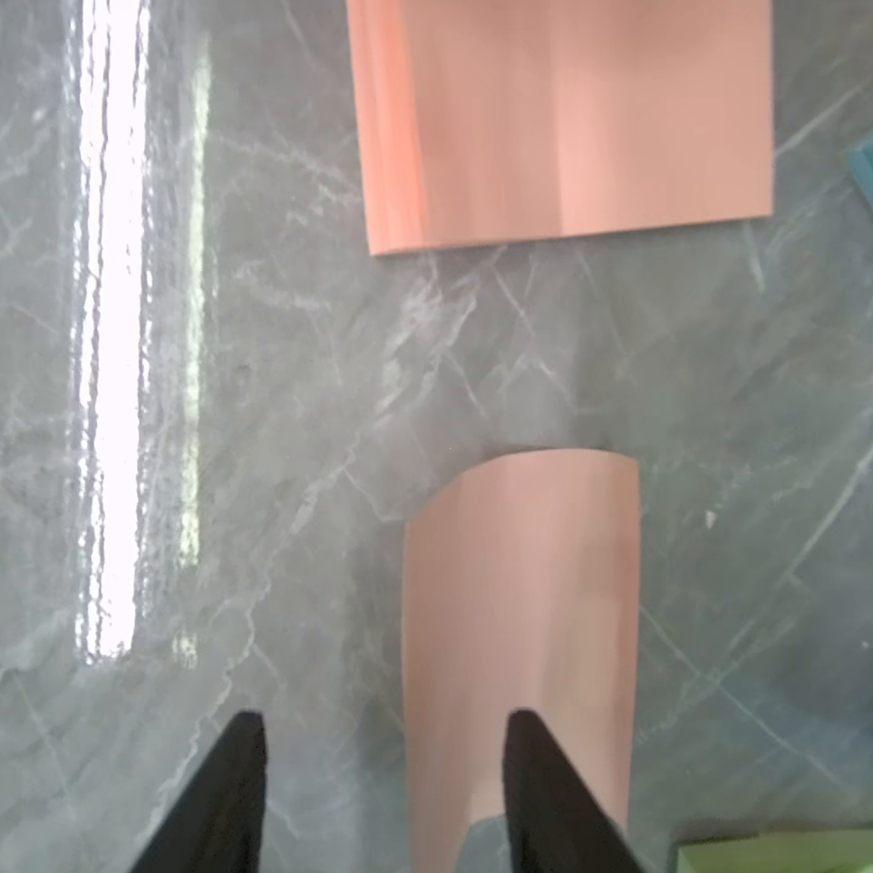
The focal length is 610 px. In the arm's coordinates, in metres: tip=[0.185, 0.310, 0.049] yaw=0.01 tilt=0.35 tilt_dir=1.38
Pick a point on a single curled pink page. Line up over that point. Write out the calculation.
Single curled pink page: at (524, 580)
Going straight down, the gripper lands at: (378, 628)
Offset right in the picture ≈ 0.030 m
Offset up in the picture ≈ 0.010 m
Picture right, in the arm's axes = (cos(yaw), sin(yaw)) = (cos(0.01), sin(0.01)) = (1.000, 0.010)
Picture up, in the arm's axes = (-sin(yaw), cos(yaw)) = (-0.010, 1.000)
Move = offset right × picture right + offset up × picture up = 0.030 × (1.000, 0.010) + 0.010 × (-0.010, 1.000) = (0.030, 0.010) m
New position = tip + move = (0.185, 0.310) + (0.030, 0.010) = (0.215, 0.320) m
Distance to move = √(0.030² + 0.010²) = 0.032 m
Lined up before the move (within 0.02 m)? 0.032 ≥ 0.02, so no
